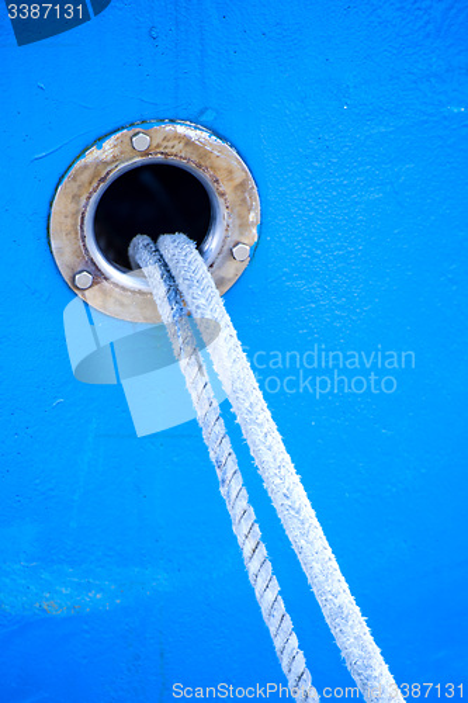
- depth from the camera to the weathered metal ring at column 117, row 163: 1.4 m
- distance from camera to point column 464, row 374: 1.5 m
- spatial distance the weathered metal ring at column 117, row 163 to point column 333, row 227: 0.3 m
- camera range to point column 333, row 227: 1.4 m
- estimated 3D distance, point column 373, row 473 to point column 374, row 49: 0.6 m
